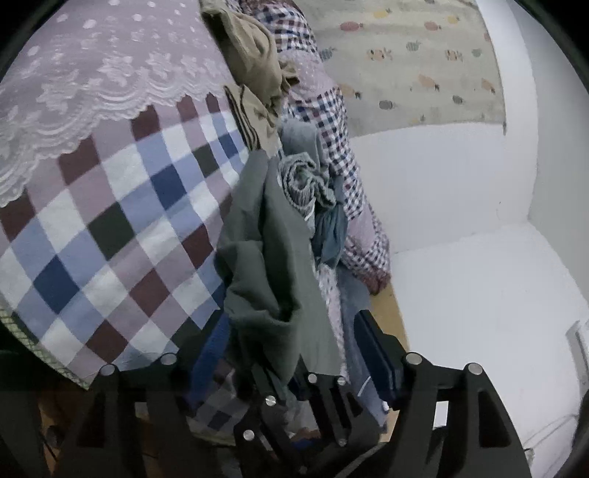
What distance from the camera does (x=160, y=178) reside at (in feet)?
0.395

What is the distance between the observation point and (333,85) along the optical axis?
784 millimetres

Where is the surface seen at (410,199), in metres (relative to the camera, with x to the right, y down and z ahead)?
(0.915, -0.422, 1.515)

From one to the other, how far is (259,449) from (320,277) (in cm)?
58.4

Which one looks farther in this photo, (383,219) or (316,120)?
(383,219)

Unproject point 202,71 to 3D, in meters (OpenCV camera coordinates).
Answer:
(-0.082, -0.173, 0.148)

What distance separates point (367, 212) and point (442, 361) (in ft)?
3.464

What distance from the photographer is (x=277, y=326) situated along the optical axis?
0.459ft

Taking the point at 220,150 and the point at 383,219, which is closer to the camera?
the point at 220,150

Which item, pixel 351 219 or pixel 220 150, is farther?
pixel 351 219

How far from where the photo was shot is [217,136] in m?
0.177

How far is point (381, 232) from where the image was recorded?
1.432 meters

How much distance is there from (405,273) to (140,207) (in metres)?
1.880

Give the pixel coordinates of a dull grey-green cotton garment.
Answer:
[269,257]

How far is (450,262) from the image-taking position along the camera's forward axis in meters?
1.573

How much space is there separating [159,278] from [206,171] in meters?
0.089

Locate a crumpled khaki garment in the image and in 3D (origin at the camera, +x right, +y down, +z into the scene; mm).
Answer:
(254, 63), at (-45, -247, 210)

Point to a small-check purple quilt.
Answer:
(346, 177)

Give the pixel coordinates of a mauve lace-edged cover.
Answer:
(92, 74)

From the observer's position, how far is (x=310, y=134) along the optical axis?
515 millimetres

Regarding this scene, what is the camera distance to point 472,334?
3.567 feet
